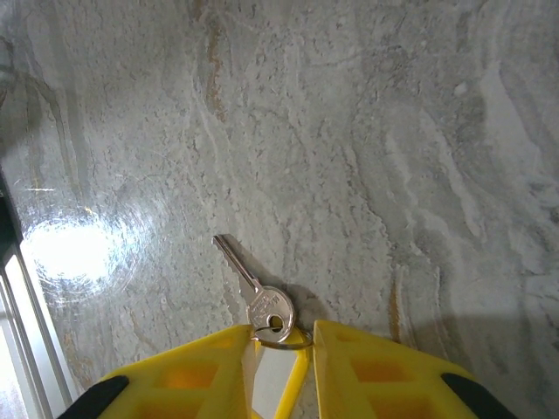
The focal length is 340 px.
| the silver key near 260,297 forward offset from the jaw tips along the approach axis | 0.02 m |
